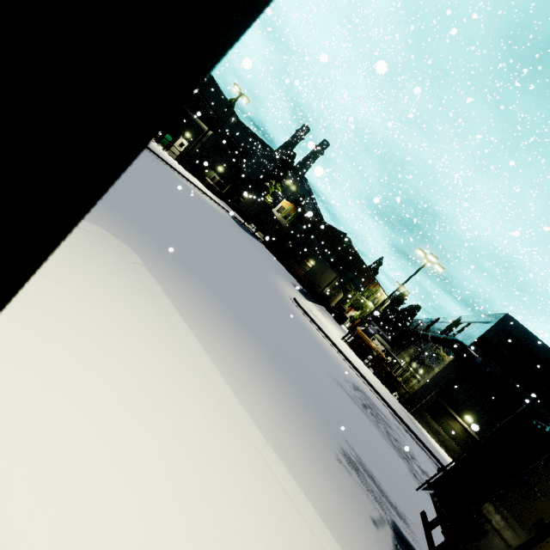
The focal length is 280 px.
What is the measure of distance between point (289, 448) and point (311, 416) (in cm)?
219

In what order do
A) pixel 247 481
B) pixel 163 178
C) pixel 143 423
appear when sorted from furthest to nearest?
1. pixel 163 178
2. pixel 247 481
3. pixel 143 423

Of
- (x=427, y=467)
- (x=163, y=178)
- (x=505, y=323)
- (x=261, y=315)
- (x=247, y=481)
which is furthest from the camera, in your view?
(x=505, y=323)

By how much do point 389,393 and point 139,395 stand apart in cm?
2267

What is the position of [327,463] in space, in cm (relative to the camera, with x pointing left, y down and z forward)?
(-121, 430, 627)

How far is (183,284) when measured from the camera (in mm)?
7590

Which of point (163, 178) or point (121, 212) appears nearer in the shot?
point (121, 212)

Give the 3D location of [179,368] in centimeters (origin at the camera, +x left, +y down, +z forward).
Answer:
(150, 146, 430)

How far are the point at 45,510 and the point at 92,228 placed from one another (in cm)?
478

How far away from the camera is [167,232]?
9.92 m

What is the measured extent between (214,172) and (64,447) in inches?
1384

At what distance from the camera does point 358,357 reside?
23.2 metres

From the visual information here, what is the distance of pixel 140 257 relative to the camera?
6.82 meters

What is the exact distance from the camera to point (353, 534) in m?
5.03

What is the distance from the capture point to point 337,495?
18.4 ft

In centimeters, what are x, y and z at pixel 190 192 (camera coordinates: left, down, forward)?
(693, -679, 2250)

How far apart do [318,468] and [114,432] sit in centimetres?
467

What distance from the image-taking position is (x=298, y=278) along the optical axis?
45500mm

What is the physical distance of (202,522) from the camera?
9.14ft

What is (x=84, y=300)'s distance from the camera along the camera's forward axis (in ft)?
12.6

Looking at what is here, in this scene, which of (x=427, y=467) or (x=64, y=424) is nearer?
(x=64, y=424)

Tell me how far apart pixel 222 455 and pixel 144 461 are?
117cm

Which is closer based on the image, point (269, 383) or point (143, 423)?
point (143, 423)
